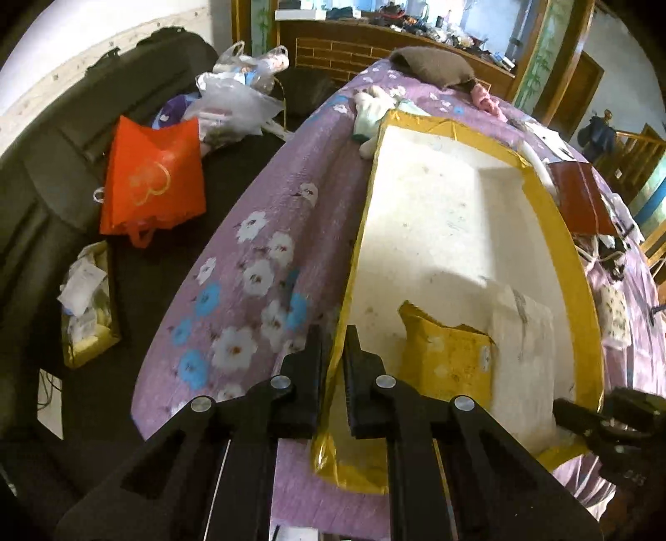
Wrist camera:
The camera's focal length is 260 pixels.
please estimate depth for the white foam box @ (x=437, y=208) 18.3 cm
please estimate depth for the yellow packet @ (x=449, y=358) 10.2 cm
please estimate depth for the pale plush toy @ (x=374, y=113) 25.1 cm
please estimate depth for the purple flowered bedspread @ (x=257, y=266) 13.9 cm
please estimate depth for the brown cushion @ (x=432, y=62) 38.3 cm
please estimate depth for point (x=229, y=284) 13.5 cm
